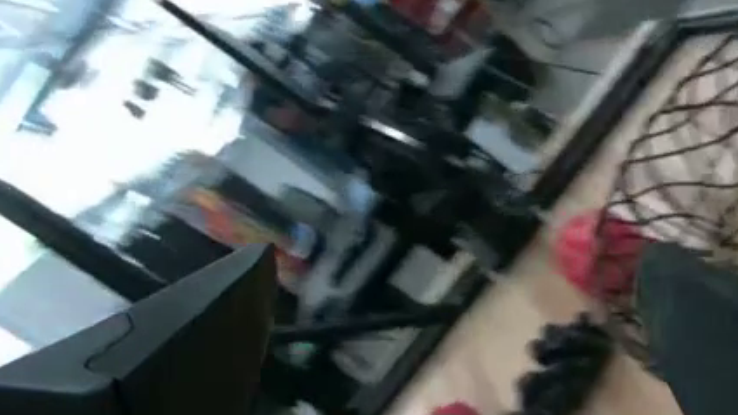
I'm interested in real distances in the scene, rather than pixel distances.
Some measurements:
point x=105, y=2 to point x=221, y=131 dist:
1.0 metres
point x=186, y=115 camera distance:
3.8 metres
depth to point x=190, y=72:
3.7 metres
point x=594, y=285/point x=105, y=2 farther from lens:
point x=105, y=2
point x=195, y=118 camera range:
3.8 metres
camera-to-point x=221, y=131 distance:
3.8 metres
